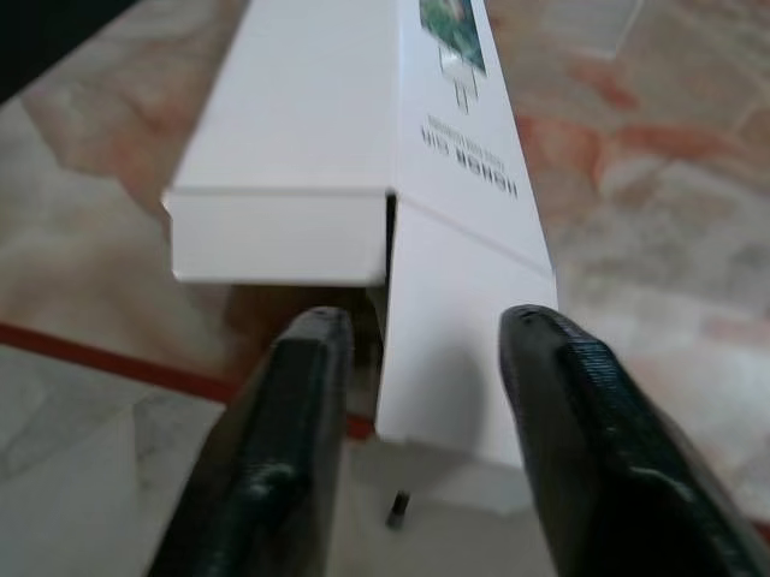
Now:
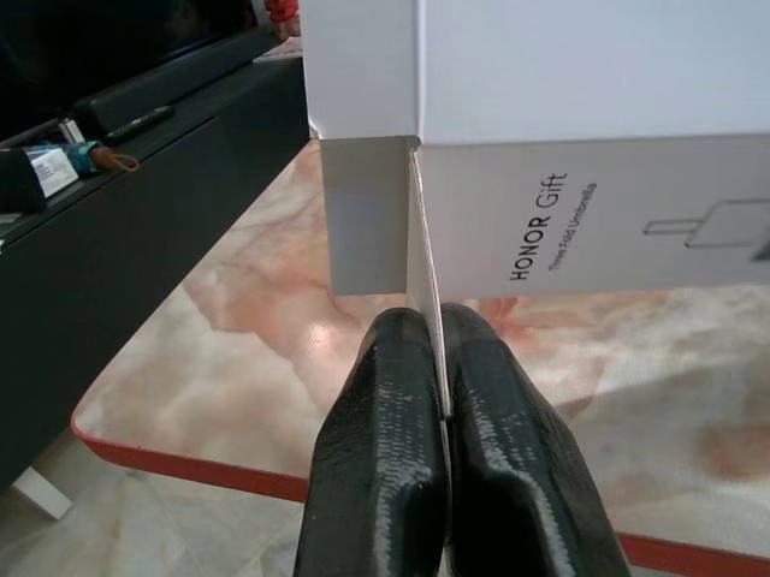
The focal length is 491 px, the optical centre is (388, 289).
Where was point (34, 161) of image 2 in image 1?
out of view
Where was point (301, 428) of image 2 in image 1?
[165, 305]
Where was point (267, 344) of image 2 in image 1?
[133, 196]
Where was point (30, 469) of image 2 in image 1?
out of view
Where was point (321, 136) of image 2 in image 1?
moved
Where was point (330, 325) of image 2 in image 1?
hidden
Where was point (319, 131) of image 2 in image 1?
moved
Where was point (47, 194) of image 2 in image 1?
out of view
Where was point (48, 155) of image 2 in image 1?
out of view
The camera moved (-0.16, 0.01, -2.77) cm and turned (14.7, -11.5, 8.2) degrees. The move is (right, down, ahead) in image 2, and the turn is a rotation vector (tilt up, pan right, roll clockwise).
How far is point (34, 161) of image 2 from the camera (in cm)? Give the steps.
Match in image 1: out of view, so can't triangulate
Estimated depth ≈ 80.6 cm
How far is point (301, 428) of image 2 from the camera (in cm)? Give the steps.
Match in image 1: (165, 305)
Lens distortion: small
With the camera's turn undone = (165, 305) rotated by (-14.7, 11.5, -8.2) degrees = (281, 454)
Disparity in y = 454 - 428 = 26 px
Pixels from centre = 454 - 289 = 165 px
Depth = (focal length · move down - pixels from centre · move ahead) / disparity = (491 · 0.01 - 165 · (-2.77)) / 26 = (4.91 - (-457.05)) / 26 = 461.96 / 26 = 17.8 cm
